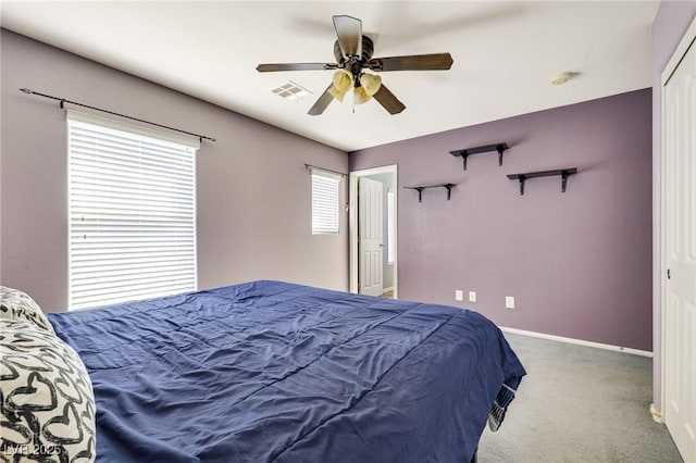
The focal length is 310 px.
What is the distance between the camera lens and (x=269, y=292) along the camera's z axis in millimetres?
2227

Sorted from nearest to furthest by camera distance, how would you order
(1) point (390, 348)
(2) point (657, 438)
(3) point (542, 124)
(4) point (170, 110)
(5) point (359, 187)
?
(1) point (390, 348)
(2) point (657, 438)
(4) point (170, 110)
(3) point (542, 124)
(5) point (359, 187)

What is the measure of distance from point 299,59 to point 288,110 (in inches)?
39.4

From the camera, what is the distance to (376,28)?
2.03 meters

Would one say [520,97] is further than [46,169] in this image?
Yes

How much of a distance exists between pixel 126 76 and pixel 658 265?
13.3 feet

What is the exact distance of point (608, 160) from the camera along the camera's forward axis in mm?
3012

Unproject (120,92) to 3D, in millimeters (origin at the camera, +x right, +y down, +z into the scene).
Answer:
(-1869, -1137, 2518)

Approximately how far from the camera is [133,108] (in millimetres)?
2594

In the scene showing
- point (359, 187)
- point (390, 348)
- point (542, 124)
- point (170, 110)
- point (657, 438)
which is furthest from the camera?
point (359, 187)

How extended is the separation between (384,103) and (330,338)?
5.89 ft

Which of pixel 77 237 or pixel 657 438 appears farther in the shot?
pixel 77 237

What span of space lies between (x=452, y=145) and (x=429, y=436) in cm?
374

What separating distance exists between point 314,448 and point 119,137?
290cm

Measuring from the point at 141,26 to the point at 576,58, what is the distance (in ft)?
10.3

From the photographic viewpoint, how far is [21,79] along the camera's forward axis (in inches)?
81.4

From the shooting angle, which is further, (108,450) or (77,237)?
(77,237)

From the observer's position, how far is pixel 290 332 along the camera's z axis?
4.49 feet

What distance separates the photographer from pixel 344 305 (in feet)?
6.04

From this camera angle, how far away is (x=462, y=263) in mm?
3885

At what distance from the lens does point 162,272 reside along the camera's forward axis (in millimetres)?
2814

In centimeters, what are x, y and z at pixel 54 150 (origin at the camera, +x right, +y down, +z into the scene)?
(-210, -58, 220)

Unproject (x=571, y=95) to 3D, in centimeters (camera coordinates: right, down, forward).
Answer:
(217, -132, 297)
